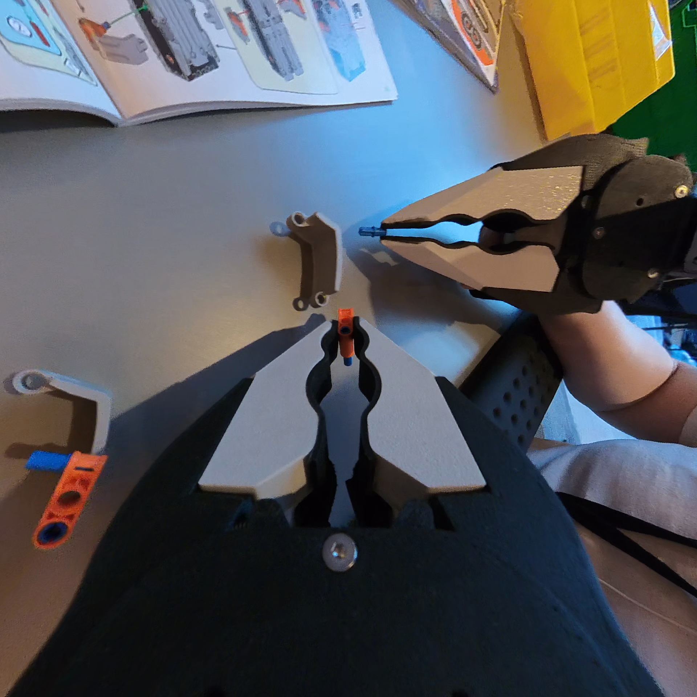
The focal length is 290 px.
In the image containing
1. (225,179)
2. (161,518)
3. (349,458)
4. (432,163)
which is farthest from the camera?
(432,163)

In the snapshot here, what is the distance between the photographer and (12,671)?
93 millimetres

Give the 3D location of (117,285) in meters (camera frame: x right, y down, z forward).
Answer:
(-0.089, -0.024, 0.112)

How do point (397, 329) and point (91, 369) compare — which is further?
point (397, 329)

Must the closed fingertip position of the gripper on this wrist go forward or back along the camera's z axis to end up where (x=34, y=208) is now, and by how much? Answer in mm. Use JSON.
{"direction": "back", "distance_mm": 53}

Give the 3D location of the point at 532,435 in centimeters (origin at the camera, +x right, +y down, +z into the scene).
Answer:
(17.7, 8.3, 28.2)

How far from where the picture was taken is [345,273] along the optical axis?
0.588ft

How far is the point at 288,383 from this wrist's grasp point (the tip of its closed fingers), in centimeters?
6.7

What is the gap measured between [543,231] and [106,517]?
254mm

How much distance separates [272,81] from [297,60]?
0.092 ft

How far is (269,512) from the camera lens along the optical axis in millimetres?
59

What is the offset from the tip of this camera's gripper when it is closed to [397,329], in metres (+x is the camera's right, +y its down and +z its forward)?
(0.035, 0.001, 0.052)

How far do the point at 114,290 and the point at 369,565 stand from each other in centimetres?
12.7

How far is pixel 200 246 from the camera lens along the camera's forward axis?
13.0 centimetres

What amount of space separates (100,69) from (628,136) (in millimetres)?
771

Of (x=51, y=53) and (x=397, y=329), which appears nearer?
(x=51, y=53)

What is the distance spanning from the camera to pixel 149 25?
0.11m

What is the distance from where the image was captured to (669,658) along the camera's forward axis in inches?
6.49

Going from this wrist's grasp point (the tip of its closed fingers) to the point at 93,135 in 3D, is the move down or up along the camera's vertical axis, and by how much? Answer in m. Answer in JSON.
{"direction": "up", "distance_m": 0.065}

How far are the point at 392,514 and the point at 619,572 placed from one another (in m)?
0.17

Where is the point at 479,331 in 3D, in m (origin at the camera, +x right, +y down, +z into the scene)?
(0.121, -0.015, 0.271)

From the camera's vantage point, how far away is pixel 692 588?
0.17 m

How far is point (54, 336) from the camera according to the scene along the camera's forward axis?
101 mm

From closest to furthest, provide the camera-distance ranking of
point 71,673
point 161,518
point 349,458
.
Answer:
1. point 71,673
2. point 161,518
3. point 349,458

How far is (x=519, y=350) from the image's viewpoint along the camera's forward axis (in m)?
0.28

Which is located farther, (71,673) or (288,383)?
(288,383)

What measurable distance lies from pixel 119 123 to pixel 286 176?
7.1cm
